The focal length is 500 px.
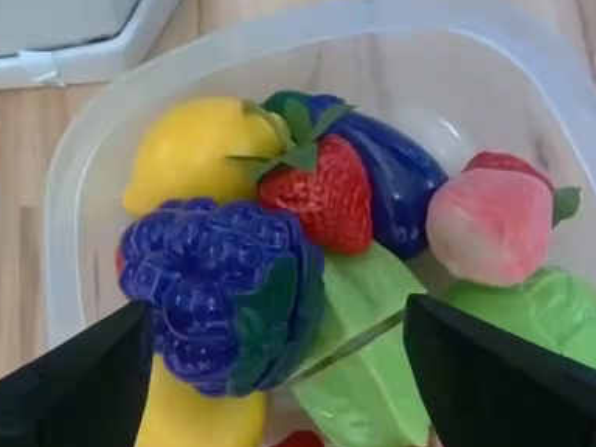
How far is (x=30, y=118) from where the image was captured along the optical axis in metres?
0.20

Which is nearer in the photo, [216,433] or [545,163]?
[216,433]

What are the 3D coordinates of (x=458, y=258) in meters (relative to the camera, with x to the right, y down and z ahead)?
(0.042, 0.009, 0.140)

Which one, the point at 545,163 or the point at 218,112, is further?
the point at 545,163

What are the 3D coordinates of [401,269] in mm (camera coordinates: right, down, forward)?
(30, 14, 154)

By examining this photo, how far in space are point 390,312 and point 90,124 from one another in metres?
0.11

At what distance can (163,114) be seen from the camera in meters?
0.16

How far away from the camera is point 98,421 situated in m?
0.07

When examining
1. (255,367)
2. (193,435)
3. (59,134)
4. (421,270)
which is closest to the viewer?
(255,367)

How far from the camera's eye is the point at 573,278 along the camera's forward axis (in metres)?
0.15

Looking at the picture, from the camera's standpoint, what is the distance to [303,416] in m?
0.15

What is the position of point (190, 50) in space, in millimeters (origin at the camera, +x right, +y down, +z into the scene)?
(-35, -56, 159)

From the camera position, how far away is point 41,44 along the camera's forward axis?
175 millimetres

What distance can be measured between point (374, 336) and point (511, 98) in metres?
0.12

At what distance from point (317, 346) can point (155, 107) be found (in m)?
0.09

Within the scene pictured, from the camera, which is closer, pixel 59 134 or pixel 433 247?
pixel 433 247

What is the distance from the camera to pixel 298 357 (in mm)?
126

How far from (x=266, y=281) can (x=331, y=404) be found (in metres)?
0.05

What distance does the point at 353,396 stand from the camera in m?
0.14

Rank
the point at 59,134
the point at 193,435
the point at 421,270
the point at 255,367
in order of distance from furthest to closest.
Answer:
the point at 59,134 → the point at 421,270 → the point at 193,435 → the point at 255,367

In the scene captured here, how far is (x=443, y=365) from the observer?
3.66 inches

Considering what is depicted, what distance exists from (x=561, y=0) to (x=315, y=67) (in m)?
0.10

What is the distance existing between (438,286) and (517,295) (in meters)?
0.02
